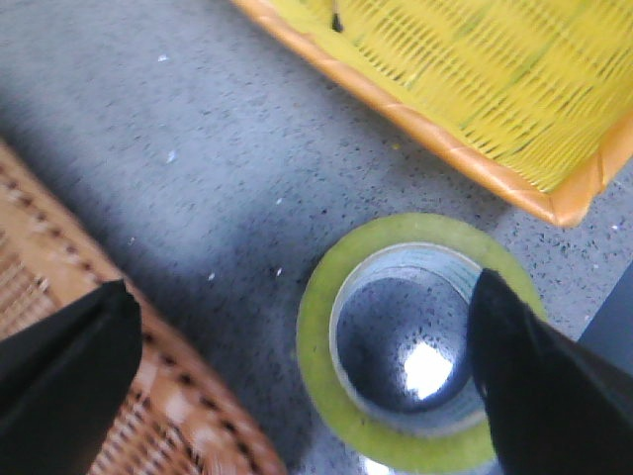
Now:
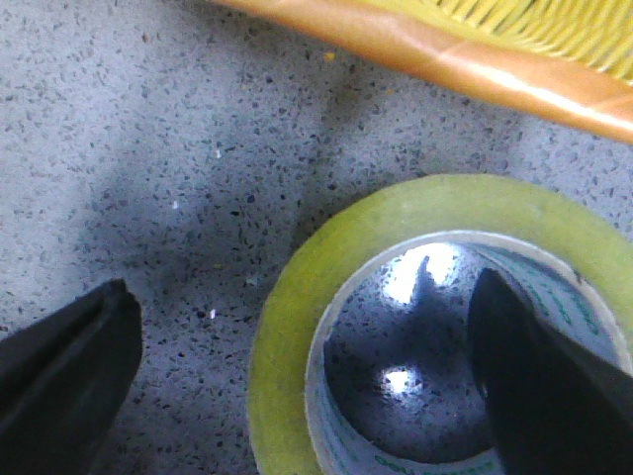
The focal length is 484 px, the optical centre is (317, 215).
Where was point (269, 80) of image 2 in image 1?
[357, 149]
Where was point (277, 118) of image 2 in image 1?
[355, 170]
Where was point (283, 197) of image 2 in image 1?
[343, 216]
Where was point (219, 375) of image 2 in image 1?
[270, 309]
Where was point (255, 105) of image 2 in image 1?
[344, 159]
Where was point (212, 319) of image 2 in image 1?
[277, 274]
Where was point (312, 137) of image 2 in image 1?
[371, 187]
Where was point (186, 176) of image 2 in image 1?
[291, 187]
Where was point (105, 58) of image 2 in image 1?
[266, 109]
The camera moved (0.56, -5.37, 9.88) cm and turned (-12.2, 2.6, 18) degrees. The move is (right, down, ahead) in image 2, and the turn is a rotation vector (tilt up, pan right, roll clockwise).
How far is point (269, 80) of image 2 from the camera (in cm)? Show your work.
Same point in image 1: (357, 149)
Lens distortion: small
Corrected for the turn = (357, 149) rotated by (12.2, -2.6, -18) degrees = (297, 35)
Disparity in y = 35 - 80 = -45 px
Pixels from centre = 35 - 215 = -180 px
Depth = (focal length · move down - pixels from centre · move ahead) / disparity = (484 · (-5.37) - (-180) · 9.88) / (-45) = (-2599.08 - (-1778.4)) / (-45) = -820.68 / (-45) = 18.2 cm
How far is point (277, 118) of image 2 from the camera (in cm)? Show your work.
Same point in image 1: (355, 170)
Lens distortion: small
Corrected for the turn = (355, 170) rotated by (12.2, -2.6, -18) degrees = (301, 58)
Disparity in y = 58 - 118 = -60 px
Pixels from centre = 58 - 215 = -157 px
Depth = (focal length · move down - pixels from centre · move ahead) / disparity = (484 · (-5.37) - (-157) · 9.88) / (-60) = (-2599.08 - (-1551.16)) / (-60) = -1047.92 / (-60) = 17.5 cm
